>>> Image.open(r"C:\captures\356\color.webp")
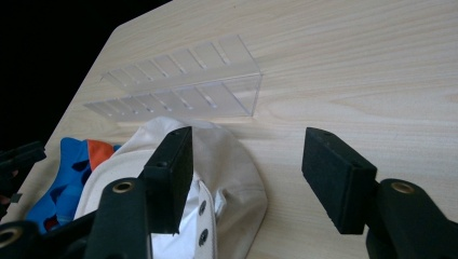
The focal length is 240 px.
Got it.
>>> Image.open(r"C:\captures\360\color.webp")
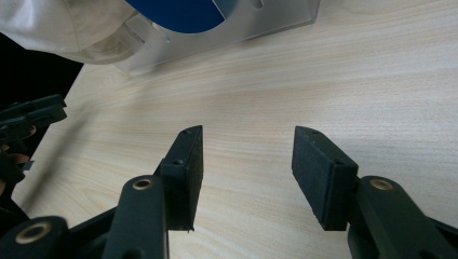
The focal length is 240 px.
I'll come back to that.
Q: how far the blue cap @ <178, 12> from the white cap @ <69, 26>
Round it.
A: 10 centimetres
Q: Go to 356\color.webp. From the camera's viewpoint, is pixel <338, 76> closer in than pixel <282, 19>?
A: yes
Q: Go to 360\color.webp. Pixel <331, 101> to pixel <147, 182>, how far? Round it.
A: 12 centimetres
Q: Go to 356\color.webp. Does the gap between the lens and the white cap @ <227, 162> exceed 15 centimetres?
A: yes
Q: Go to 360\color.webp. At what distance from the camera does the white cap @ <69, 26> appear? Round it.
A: 20 centimetres
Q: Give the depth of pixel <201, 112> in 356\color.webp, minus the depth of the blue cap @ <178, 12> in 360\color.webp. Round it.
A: 11 centimetres
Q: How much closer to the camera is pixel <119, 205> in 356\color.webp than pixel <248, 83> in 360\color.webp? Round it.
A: 14 centimetres
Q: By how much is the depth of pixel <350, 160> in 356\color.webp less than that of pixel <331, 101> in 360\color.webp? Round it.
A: 7 centimetres
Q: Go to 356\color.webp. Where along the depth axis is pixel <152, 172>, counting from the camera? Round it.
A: 7 centimetres
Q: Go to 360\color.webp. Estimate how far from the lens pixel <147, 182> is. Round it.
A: 7 centimetres
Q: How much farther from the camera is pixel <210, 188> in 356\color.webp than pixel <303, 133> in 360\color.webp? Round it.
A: 8 centimetres
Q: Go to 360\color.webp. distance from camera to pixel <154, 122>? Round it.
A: 26 centimetres
